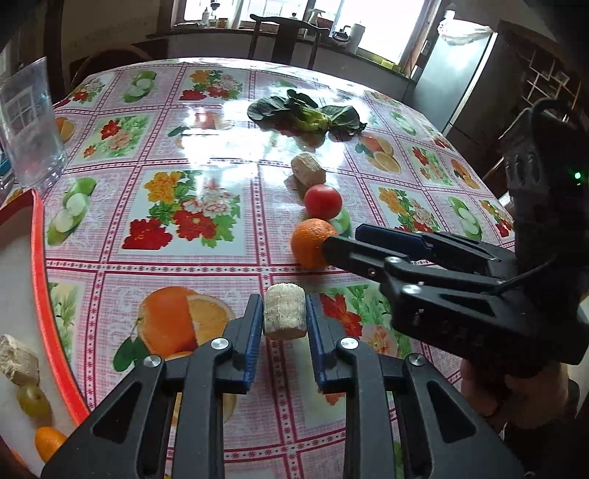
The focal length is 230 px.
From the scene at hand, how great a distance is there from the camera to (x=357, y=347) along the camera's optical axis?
76mm

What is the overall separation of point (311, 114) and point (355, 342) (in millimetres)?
277

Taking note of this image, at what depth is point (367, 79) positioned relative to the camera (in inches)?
48.36

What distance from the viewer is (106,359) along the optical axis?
9.5cm

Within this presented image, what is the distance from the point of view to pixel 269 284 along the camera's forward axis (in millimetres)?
154

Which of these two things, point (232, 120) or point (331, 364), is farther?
point (232, 120)

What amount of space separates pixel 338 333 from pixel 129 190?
20.5 centimetres

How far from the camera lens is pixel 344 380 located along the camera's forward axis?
65 mm

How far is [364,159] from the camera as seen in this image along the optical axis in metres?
0.284

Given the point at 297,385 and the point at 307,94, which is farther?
the point at 307,94

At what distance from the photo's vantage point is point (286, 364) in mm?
124

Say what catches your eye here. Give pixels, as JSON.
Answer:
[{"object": "dark chair", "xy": [287, 37]}, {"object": "green grape", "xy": [33, 400]}, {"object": "red tray", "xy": [41, 258]}, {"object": "small orange", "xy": [50, 442]}, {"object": "fridge", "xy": [453, 74]}]

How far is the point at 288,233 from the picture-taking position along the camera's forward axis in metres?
0.184

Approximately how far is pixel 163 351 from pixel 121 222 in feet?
0.362

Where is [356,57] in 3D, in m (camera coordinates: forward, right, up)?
(1.102, 0.497, 1.246)

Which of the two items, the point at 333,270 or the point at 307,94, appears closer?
the point at 333,270

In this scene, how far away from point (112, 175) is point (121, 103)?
0.553 feet

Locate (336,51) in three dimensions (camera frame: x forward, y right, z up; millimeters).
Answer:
(1059, 350, 1237)
